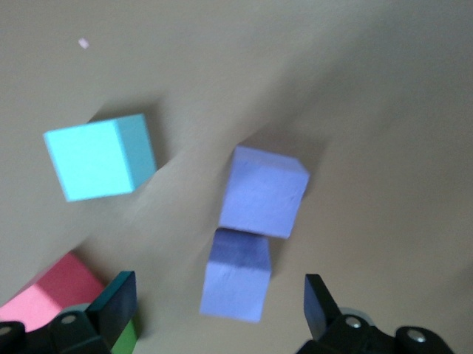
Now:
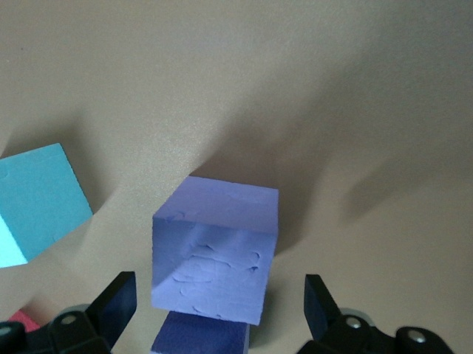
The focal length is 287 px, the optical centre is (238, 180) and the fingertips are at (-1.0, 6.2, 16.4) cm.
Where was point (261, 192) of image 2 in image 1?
[288, 158]
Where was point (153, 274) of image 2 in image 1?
[225, 201]
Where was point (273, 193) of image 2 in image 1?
[295, 160]
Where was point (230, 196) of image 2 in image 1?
[271, 158]
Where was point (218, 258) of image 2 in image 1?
[270, 190]
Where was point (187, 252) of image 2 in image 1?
[251, 186]
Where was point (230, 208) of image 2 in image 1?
[276, 162]
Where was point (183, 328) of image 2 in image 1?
[233, 245]
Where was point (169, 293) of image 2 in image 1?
[234, 214]
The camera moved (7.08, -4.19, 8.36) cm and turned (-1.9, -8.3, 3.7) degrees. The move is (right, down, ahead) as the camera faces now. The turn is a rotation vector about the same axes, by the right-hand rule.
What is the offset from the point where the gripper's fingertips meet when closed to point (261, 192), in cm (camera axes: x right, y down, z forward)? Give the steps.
In image 1: (288, 158)
Lens distortion: small
Without the rotation = (288, 158) rotated by (1.9, 8.3, -3.7) degrees = (331, 143)
Disparity in x = 331 - 261 = 70 px
Pixels from centre = 331 - 238 = 93 px
Depth = (focal length * move right - pixels from centre * move ahead) / disparity = (287 * 7.08 - 93 * 8.36) / 70 = (2031.96 - 777.48) / 70 = 1254.48 / 70 = 17.9 cm
Right of the camera = (x - centre x) * depth / focal length = (261 - 238) * 17.9 / 287 = 1.4 cm
Down from the camera = (y - centre y) * depth / focal length = (192 - 180) * 17.9 / 287 = 0.7 cm
From the fingertips = (right, down, depth) - fingertips = (1.4, 0.7, 17.9) - (-1.0, 6.2, 16.4) = (2.4, -5.5, 1.5) cm
Would closing now pinch that exact spot? no
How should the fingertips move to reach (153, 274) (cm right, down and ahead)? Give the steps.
In image 1: (225, 201)
Lens distortion: small
Without the rotation = (225, 201) rotated by (1.9, 8.3, -3.7) degrees = (268, 191)
Disparity in x = 268 - 153 = 115 px
Pixels from centre = 268 - 238 = 30 px
Depth = (focal length * move right - pixels from centre * move ahead) / disparity = (287 * 7.08 - 30 * 8.36) / 115 = (2031.96 - 250.8) / 115 = 1781.16 / 115 = 15.5 cm
Right of the camera = (x - centre x) * depth / focal length = (153 - 238) * 15.5 / 287 = -4.6 cm
Down from the camera = (y - centre y) * depth / focal length = (274 - 180) * 15.5 / 287 = 5.1 cm
From the fingertips = (right, down, depth) - fingertips = (-4.6, 5.1, 15.5) - (-1.0, 6.2, 16.4) = (-3.6, -1.1, -0.9) cm
Would closing now pinch that exact spot? maybe
